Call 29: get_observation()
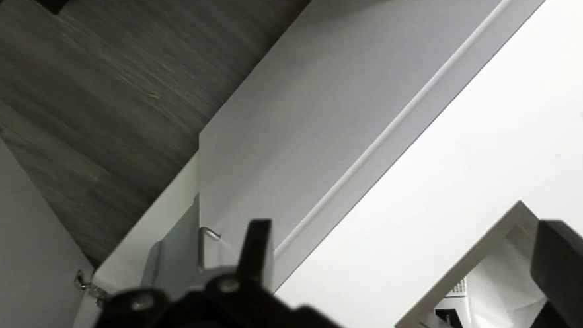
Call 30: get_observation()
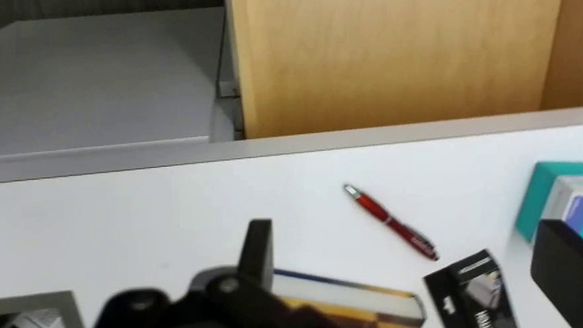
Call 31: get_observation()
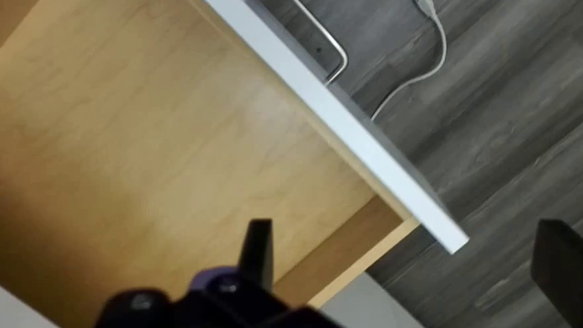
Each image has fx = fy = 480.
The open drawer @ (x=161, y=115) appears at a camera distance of 1.6 feet.
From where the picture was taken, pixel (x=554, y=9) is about 3.9 feet away.
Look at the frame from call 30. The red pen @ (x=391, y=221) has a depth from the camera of 1.5 feet.
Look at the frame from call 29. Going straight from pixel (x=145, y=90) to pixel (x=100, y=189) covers 1.0 feet.
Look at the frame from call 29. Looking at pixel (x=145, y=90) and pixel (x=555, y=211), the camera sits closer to pixel (x=555, y=211).
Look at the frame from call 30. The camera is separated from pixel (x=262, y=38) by 1.8 feet.
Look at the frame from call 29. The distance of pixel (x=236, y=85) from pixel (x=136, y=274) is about 1.9 feet.
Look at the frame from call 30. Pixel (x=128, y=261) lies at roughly 1.5 feet from the camera.
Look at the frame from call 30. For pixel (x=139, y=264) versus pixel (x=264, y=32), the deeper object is pixel (x=264, y=32).
